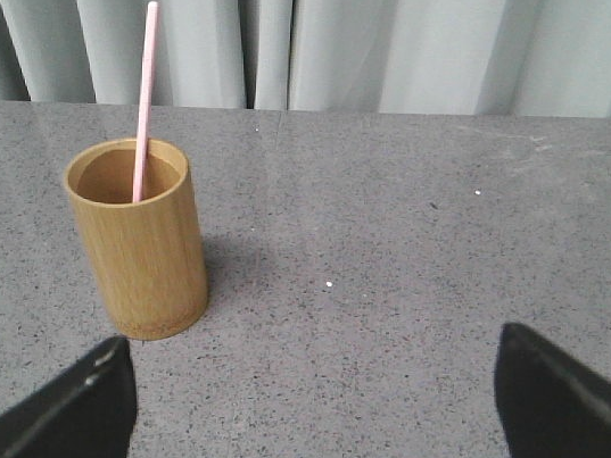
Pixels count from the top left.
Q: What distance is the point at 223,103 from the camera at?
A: 70.1 centimeters
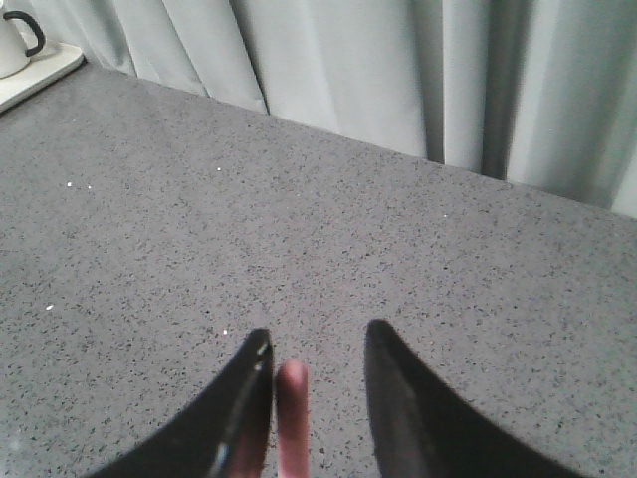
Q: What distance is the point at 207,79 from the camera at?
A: 56.2 centimeters
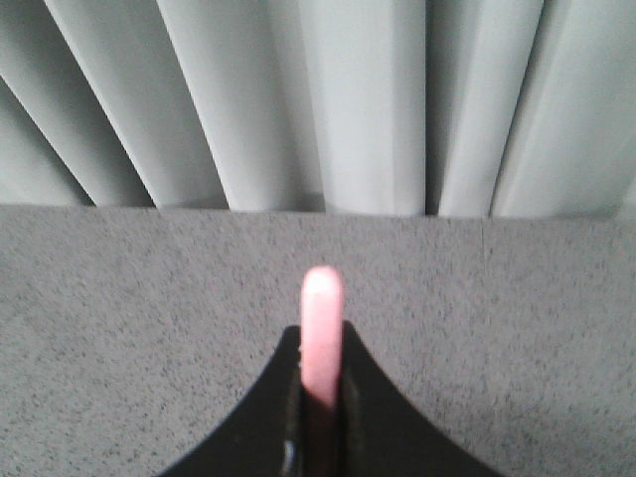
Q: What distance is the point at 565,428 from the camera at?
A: 29.9 centimeters
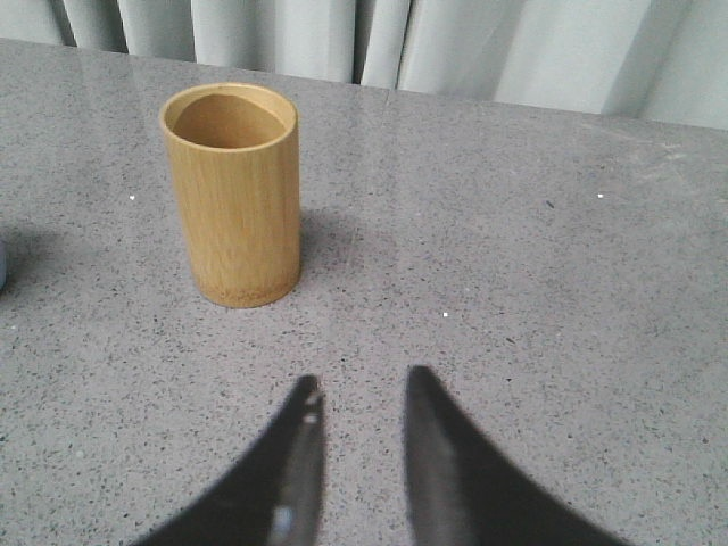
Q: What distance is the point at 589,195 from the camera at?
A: 52.2 centimeters
